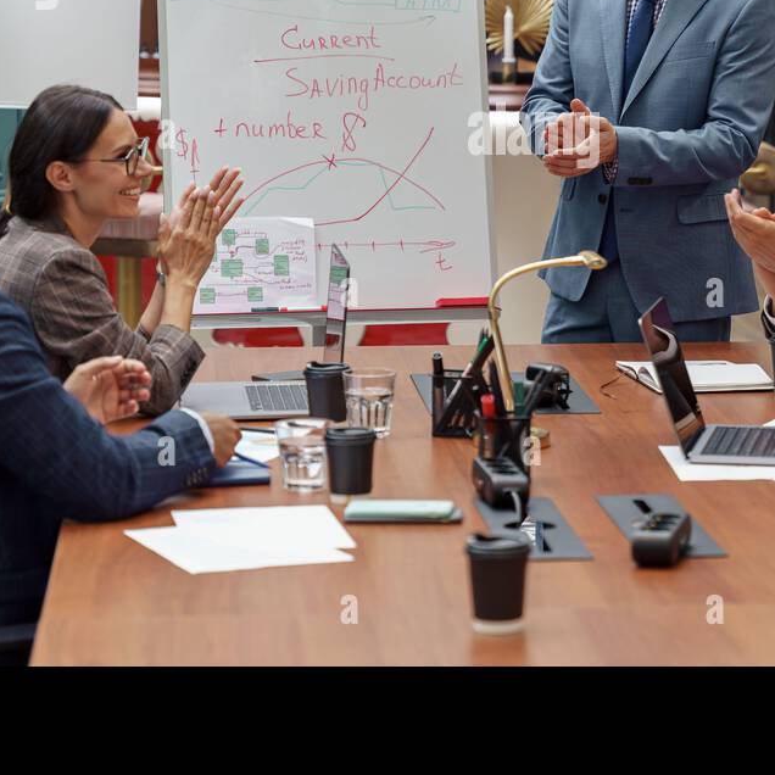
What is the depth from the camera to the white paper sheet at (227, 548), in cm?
206.1
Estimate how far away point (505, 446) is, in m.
2.38
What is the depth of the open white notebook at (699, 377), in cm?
318.6
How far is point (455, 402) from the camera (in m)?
2.72
